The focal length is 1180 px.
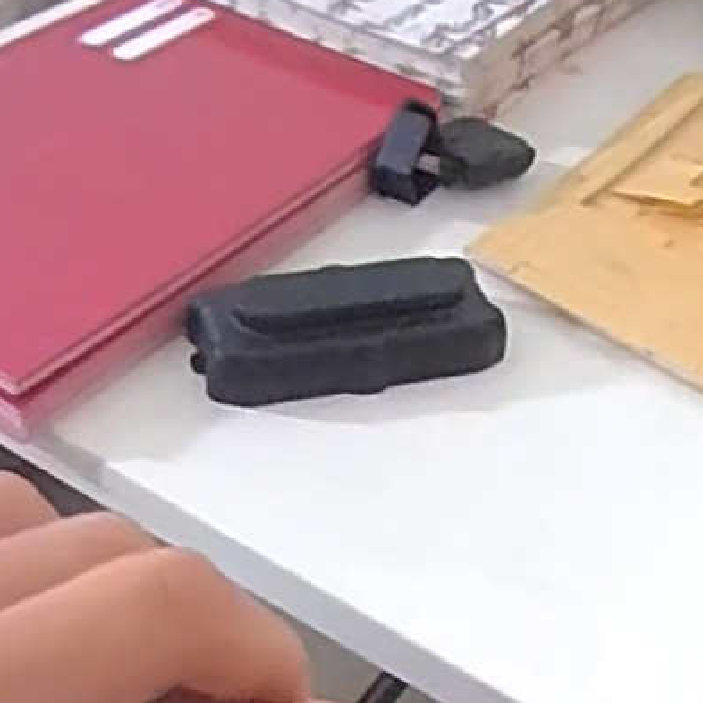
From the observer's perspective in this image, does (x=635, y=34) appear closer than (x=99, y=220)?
No

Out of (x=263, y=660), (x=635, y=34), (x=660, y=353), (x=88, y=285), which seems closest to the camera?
(x=263, y=660)

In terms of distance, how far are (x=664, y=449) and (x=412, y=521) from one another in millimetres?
95

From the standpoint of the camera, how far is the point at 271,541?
36.4 cm

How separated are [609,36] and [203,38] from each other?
0.726 feet

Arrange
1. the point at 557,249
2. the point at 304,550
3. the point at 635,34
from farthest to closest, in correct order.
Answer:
the point at 635,34 → the point at 557,249 → the point at 304,550

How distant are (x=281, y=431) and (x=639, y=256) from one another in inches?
6.90

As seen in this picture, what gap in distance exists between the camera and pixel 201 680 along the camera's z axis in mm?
155

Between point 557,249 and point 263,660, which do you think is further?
point 557,249

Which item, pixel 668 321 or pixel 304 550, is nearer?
pixel 304 550

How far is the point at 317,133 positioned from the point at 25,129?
0.13m

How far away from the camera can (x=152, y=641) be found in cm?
14.8

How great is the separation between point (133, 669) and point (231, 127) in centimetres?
43.9

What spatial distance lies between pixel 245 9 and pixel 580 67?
17.3cm

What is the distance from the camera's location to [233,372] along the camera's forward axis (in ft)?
1.33

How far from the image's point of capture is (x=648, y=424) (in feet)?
1.35

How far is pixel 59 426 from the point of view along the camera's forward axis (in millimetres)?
384

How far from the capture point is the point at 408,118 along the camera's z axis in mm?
501

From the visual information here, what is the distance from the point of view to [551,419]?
410 millimetres

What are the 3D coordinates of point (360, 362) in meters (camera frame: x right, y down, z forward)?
(0.003, 0.004, 0.418)

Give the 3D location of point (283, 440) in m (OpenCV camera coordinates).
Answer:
(-0.023, 0.030, 0.392)

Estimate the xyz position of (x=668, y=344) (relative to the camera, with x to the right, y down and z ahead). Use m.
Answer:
(0.117, -0.002, 0.437)

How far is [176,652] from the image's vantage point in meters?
0.15
